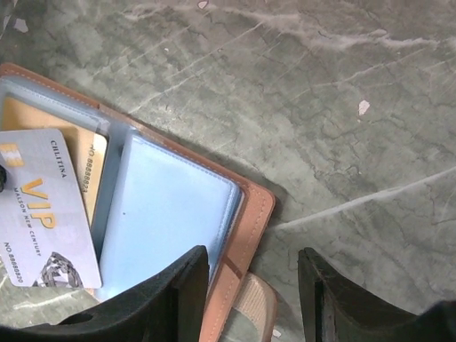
To push the pale bluish-white VIP credit card at column 37, row 221 toward the gripper, which side of it should your hand go on, right or left, as seen from the camera?
left

If a hook dragged the gold card at column 86, row 146 horizontally until it lined up with the picture's centre, would it move right or left?
right

When the pale bluish-white VIP credit card at column 37, row 221 is dragged toward the photo's centre, which side of it leads, right or left?
right

